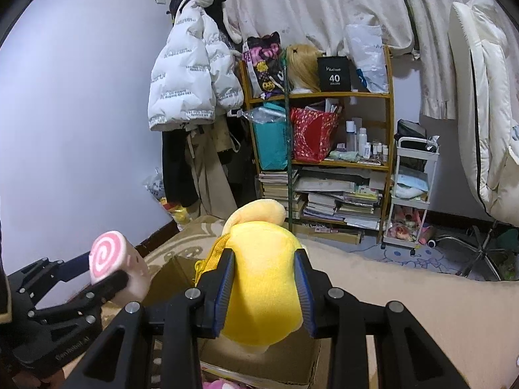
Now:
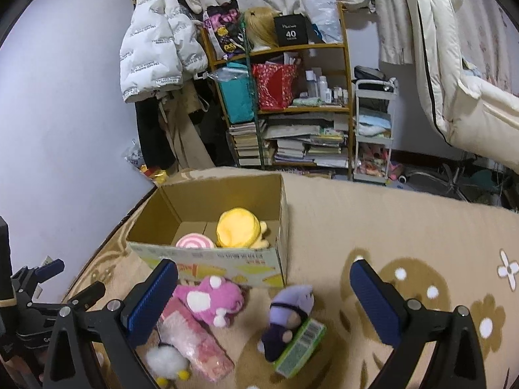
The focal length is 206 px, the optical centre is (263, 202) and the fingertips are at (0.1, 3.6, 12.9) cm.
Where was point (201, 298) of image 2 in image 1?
out of view
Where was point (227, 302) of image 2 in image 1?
out of view
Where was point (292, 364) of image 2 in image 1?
out of view
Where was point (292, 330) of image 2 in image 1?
out of view
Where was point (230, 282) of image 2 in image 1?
[245, 388]
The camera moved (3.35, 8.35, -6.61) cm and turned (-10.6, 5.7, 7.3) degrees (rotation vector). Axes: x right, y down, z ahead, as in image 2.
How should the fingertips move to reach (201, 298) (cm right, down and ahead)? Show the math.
Same point in image 1: out of view, so can't triangulate
Depth by eye ≈ 26.0 cm
Right of the camera ≈ -8.9 cm
Down from the camera ≈ 13.6 cm
Offset = (right, down, depth) − fingertips = (-8.9, 13.6, 26.0) − (0.1, 3.6, 12.9) = (-9.0, 10.0, 13.1) cm
Would closing now pinch that exact spot? no
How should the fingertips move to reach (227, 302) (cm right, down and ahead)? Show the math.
Same point in image 1: out of view, so can't triangulate
Depth by eye ≈ 24.8 cm
Right of the camera ≈ -4.9 cm
Down from the camera ≈ 13.4 cm
Offset = (right, down, depth) − fingertips = (-4.9, 13.4, 24.8) − (0.1, 3.6, 12.9) = (-5.0, 9.8, 11.9) cm
Would closing now pinch that exact spot? no
